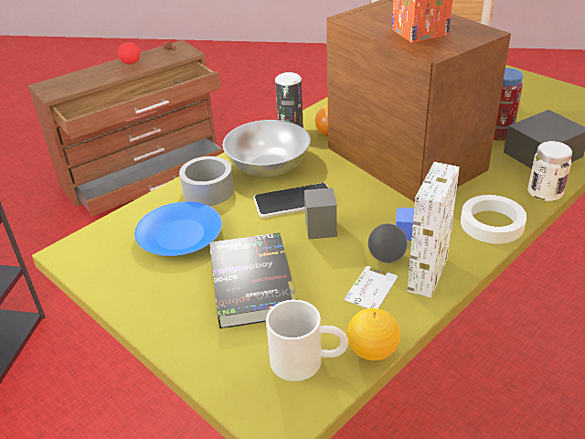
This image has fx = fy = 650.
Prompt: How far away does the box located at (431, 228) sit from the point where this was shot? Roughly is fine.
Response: 0.9 m

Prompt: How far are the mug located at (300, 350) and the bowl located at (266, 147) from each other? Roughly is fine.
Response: 0.6 m

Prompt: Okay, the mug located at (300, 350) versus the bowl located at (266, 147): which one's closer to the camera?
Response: The mug

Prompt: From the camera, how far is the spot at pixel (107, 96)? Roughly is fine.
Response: 2.3 m

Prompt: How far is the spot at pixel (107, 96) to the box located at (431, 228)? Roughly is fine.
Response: 1.6 m

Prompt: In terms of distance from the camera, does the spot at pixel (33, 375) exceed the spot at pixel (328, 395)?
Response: Yes

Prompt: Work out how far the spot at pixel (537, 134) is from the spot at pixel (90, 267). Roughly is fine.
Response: 0.8 m

